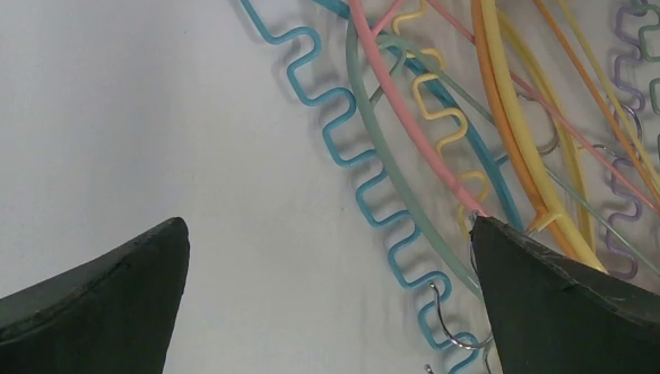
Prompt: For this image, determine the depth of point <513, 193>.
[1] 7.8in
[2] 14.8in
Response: 2

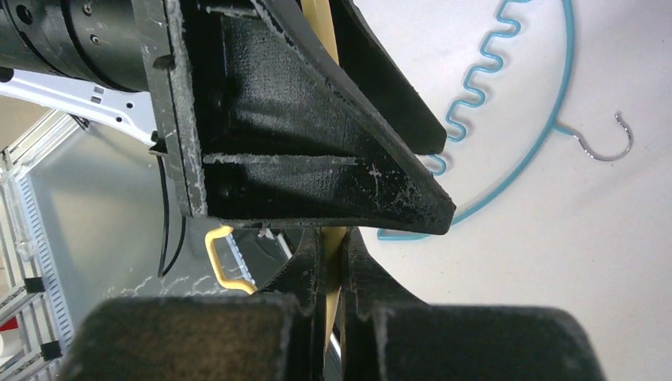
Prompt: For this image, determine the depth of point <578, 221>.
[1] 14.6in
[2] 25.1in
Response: 1

